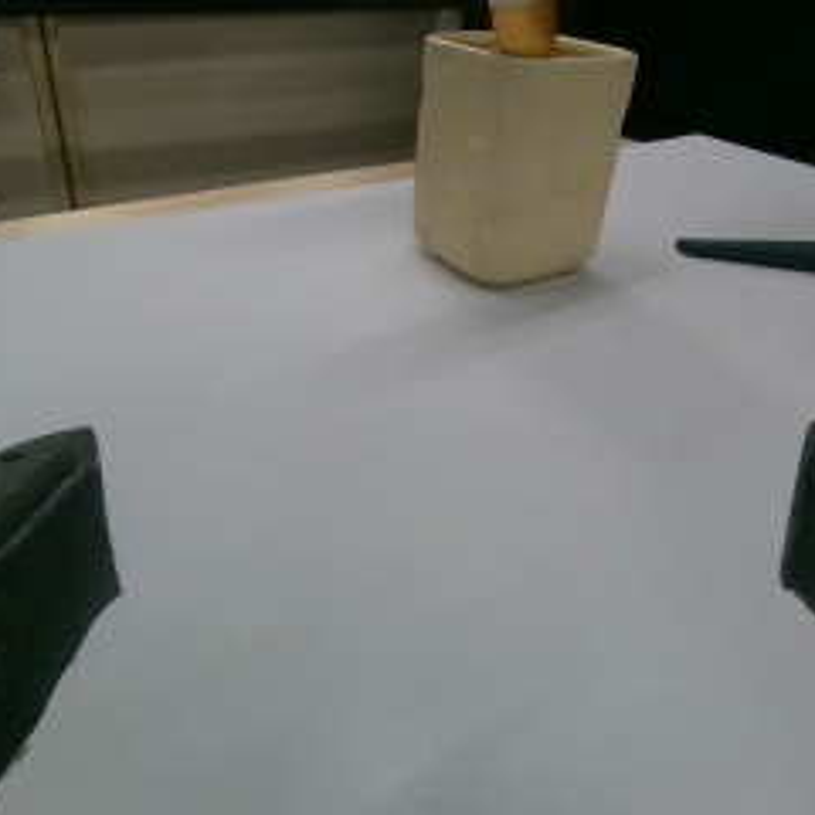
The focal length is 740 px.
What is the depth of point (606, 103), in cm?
33.8
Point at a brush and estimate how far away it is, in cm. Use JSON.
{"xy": [806, 256], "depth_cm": 41.1}
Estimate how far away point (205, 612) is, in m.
0.20
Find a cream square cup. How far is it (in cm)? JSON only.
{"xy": [521, 117], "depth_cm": 32.2}
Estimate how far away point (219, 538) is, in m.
0.22
